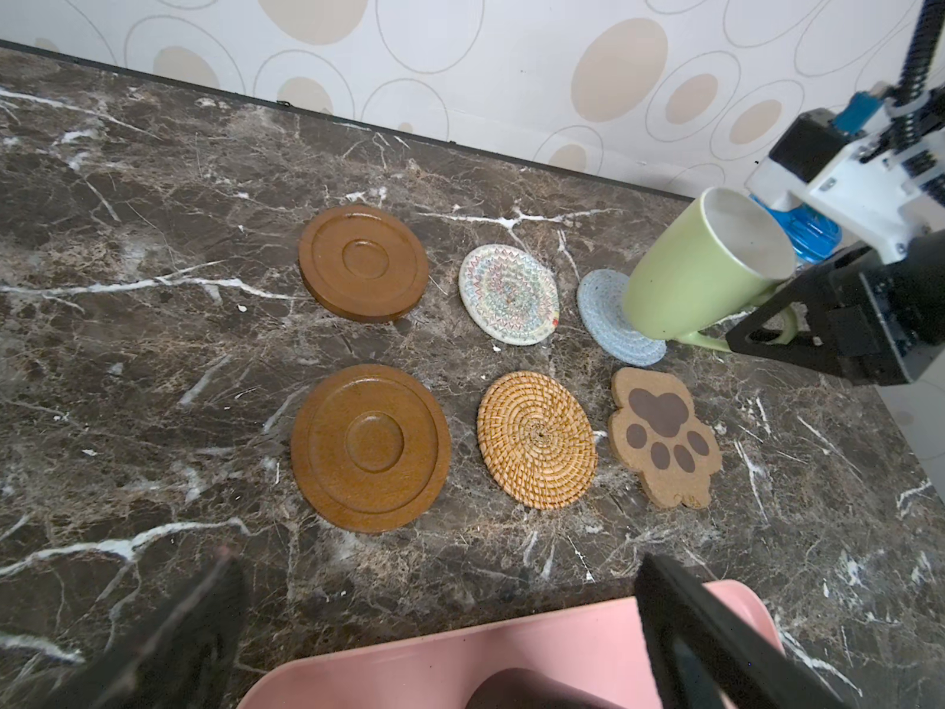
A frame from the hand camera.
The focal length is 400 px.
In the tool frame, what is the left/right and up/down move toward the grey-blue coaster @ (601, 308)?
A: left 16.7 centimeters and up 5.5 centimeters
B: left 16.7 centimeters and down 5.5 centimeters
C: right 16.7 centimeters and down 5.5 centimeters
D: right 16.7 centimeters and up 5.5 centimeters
C
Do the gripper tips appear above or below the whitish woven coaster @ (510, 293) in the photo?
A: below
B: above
A
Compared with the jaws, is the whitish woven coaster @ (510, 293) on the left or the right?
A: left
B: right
B
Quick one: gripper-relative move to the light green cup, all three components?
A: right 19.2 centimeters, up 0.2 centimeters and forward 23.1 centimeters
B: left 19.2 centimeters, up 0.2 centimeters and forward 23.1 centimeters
A
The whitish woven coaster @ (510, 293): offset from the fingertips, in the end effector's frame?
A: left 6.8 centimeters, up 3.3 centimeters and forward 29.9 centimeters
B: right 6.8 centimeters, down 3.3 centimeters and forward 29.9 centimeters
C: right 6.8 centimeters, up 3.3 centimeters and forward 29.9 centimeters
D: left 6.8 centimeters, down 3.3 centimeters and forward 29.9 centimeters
B
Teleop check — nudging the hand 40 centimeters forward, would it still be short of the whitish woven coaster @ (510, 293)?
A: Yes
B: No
B
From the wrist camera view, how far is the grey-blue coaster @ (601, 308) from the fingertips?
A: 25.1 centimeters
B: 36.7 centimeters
B
